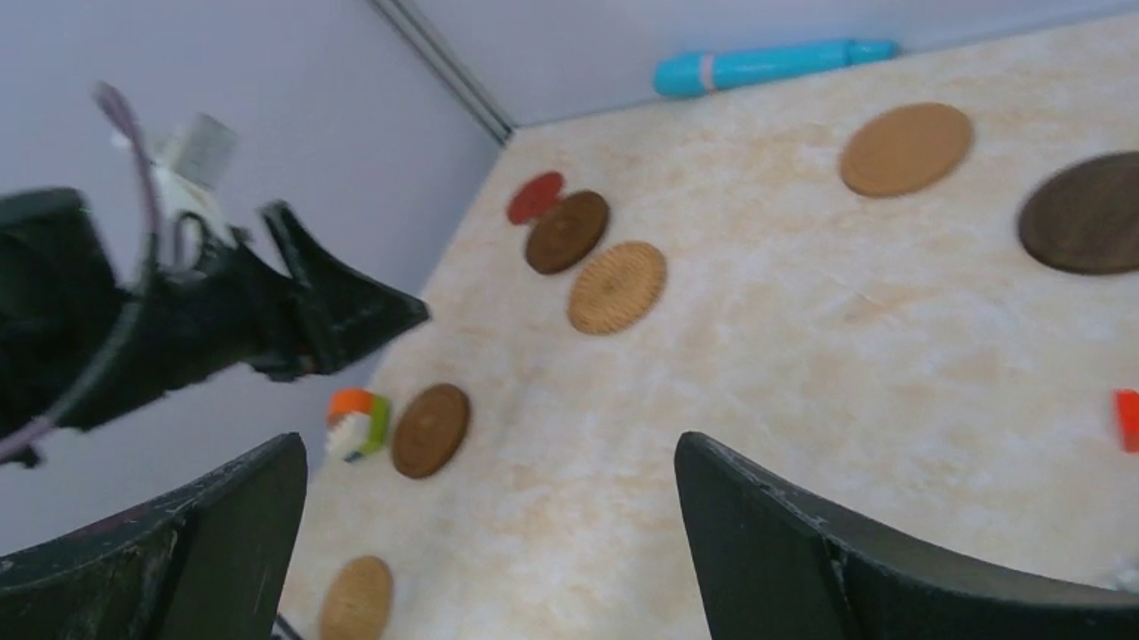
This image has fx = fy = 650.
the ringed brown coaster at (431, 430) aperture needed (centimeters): 10.7
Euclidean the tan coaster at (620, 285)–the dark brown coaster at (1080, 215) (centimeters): 33.8
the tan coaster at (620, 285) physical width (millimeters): 108
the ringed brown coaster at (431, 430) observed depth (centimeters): 68.8
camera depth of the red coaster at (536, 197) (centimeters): 80.7
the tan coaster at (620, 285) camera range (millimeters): 625
